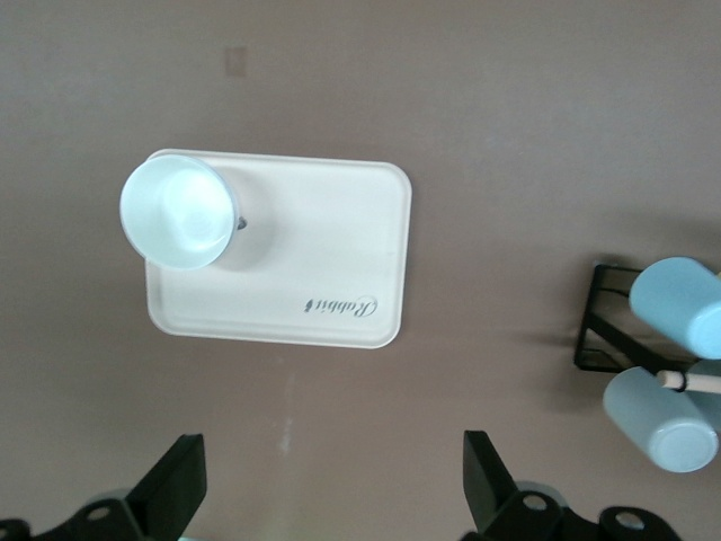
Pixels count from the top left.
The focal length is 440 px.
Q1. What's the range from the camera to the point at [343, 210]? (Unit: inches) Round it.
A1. 20 in.

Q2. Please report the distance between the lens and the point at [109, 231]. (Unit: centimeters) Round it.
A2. 52 cm.

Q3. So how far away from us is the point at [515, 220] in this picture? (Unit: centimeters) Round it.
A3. 50 cm.

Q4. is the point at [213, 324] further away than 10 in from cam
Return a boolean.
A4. True

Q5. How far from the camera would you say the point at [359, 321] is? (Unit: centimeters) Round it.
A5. 53 cm.

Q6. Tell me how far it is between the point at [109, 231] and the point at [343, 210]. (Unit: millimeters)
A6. 281 mm.

